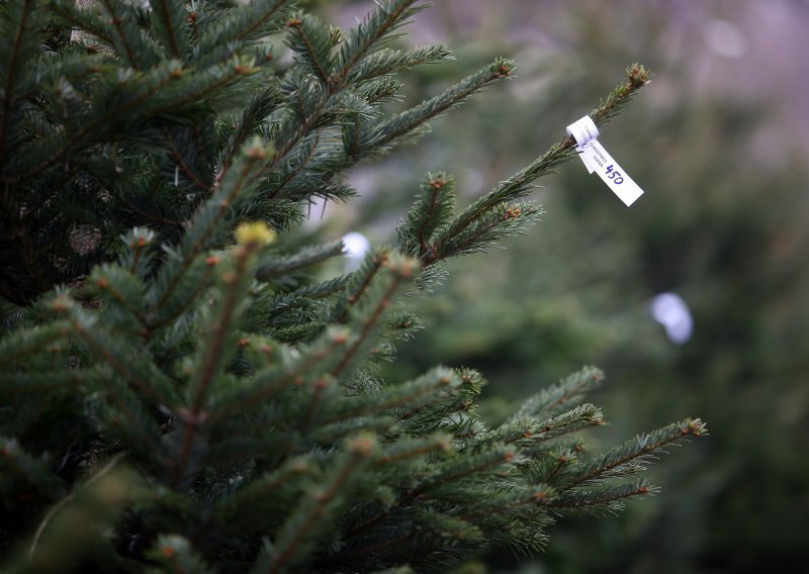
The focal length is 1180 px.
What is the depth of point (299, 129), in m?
0.882
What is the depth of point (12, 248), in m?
0.866
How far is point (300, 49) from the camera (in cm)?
83.5
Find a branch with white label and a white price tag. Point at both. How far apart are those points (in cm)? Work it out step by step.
Branch with white label: at (526, 179), depth ≈ 86.6 cm
White price tag: at (603, 161), depth ≈ 90.9 cm
Offset in the image plane ≈ 6.6 cm
Depth offset = 90.9 - 86.6 = 4.3 cm
Distance = √(offset in the image plane² + depth offset²) = √(6.6² + 4.3²) = 7.9 cm
